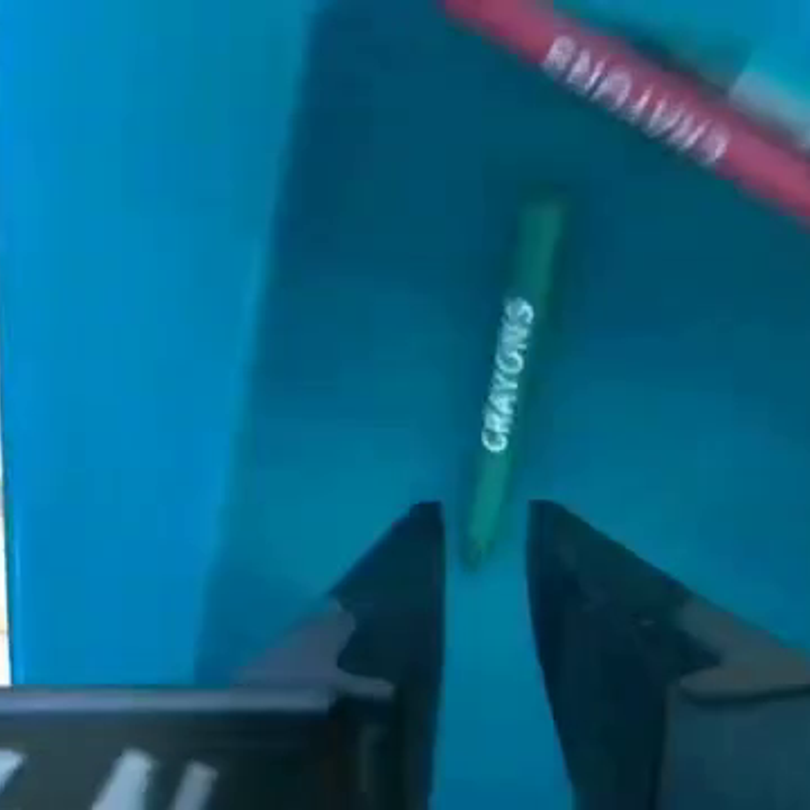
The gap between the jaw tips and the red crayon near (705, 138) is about 0.07 metres.
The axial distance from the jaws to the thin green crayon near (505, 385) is 0.04 metres.
